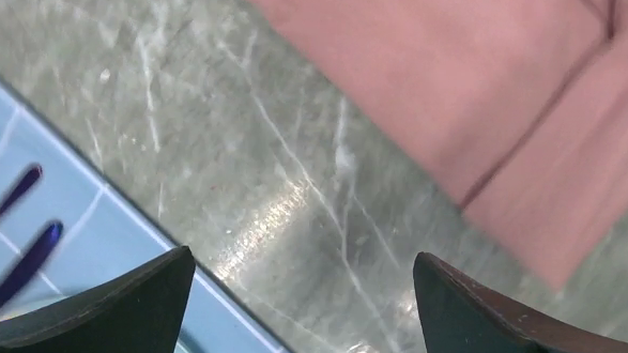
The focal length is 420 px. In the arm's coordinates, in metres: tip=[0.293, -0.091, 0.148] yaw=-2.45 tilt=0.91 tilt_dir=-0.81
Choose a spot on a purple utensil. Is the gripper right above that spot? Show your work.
Purple utensil: pixel (33, 259)
Going straight down, the gripper lands at: (329, 242)
Gap right in the image ~ -0.212 m
Gap up in the image ~ -0.015 m
Image right, in the arm's axes = (cos(yaw), sin(yaw)) = (cos(-2.45), sin(-2.45)) = (-0.770, -0.638)
Image up, in the arm's axes = (-sin(yaw), cos(yaw)) = (0.638, -0.770)
Move = gap right * image right + gap up * image up = -0.212 * (-0.770, -0.638) + (-0.015) * (0.638, -0.770) = (0.154, 0.147) m
New position = tip + move = (0.293, -0.091) + (0.154, 0.147) = (0.447, 0.056) m
Length of the move = sqrt(0.154**2 + 0.147**2) = 0.213 m
Lined up (within 0.02 m)? 0.213 >= 0.02, so no
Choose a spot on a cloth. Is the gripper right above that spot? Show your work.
Cloth: pixel (508, 66)
Going straight down, the gripper lands at: (329, 242)
Gap right in the image ~ 0.116 m
Gap up in the image ~ 0.115 m
Image right, in the arm's axes = (cos(yaw), sin(yaw)) = (cos(-2.45), sin(-2.45)) = (-0.770, -0.638)
Image up, in the arm's axes = (-sin(yaw), cos(yaw)) = (0.638, -0.770)
Move = gap right * image right + gap up * image up = 0.116 * (-0.770, -0.638) + 0.115 * (0.638, -0.770) = (-0.016, -0.163) m
New position = tip + move = (0.293, -0.091) + (-0.016, -0.163) = (0.277, -0.254) m
Length of the move = sqrt((-0.016)**2 + (-0.163)**2) = 0.164 m
Lined up (within 0.02 m)? 0.164 >= 0.02, so no
